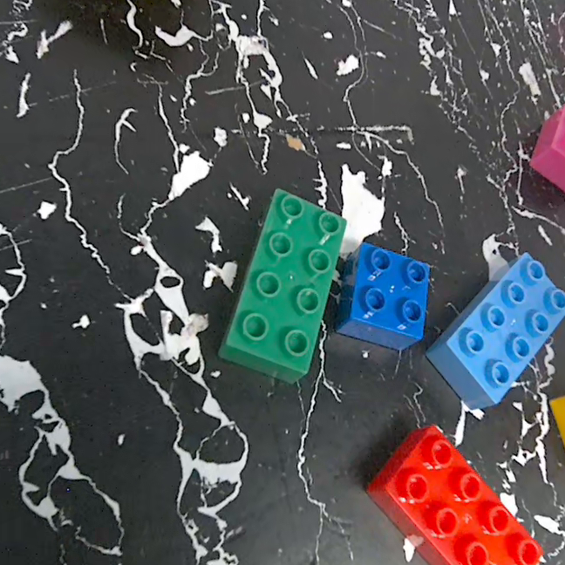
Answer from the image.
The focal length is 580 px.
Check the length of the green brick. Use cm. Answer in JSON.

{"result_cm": 6.5}

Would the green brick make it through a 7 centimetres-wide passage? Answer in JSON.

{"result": true}

